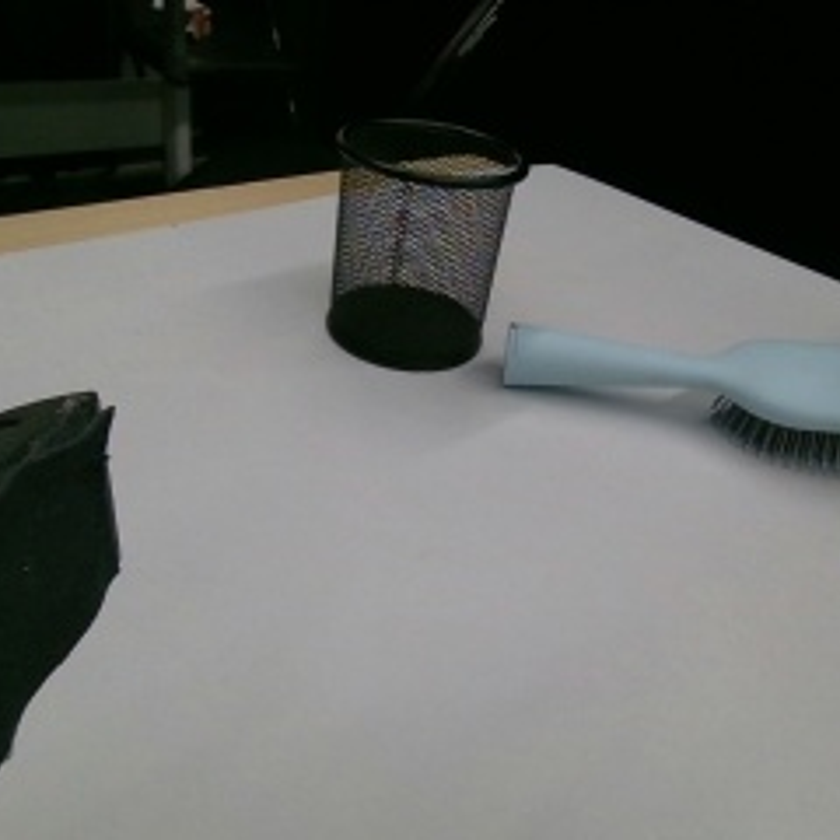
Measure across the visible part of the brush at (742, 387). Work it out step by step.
True size ≈ 5.0 cm
Edges: (738, 440), (746, 342)
Size in pixels = √((746 − 738)² + (440 − 342)²) = 98 px
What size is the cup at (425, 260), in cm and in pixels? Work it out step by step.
True size ≈ 12.4 cm
Edges: (419, 370), (433, 125)
Size in pixels = √((433 − 419)² + (370 − 125)²) = 245 px
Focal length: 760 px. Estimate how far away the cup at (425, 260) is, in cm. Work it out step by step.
Depth = focal length × true size / size in pixels = 760 × 12.4 / 245 = 38.5 cm
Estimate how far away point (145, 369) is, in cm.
34.5
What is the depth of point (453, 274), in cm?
35.3
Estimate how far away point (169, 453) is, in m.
0.300
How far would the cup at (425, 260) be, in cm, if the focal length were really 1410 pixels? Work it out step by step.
Depth = focal length × true size / size in pixels = 1410 × 12.4 / 245 = 71.4 cm
